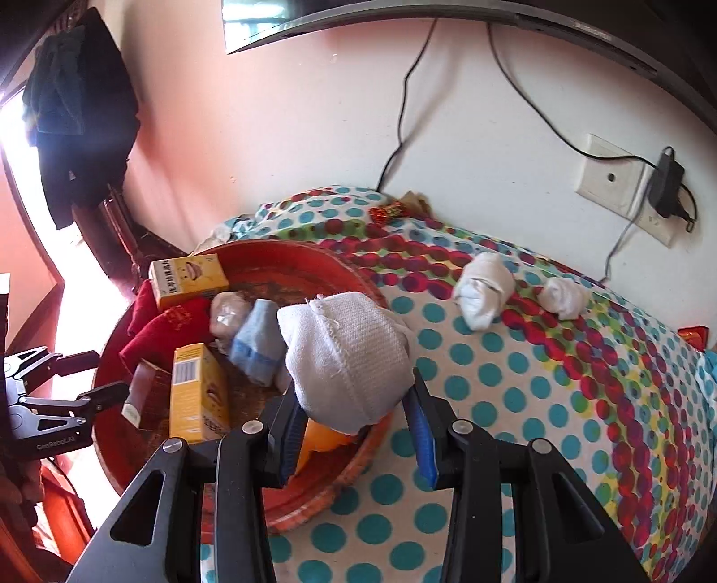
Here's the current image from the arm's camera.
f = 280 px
- Does point 395,213 appear deeper in the image than point 163,311?
- Yes.
- depth from camera for point 196,358
- 7.3 inches.
- Find the distance between point 361,180 and point 395,213.
- 3.9 inches.
- Calculate the distance from point 196,358 to point 258,276.
- 6.2 inches.
- quick q: point 494,154 under 19 inches from the cam?
- Yes.
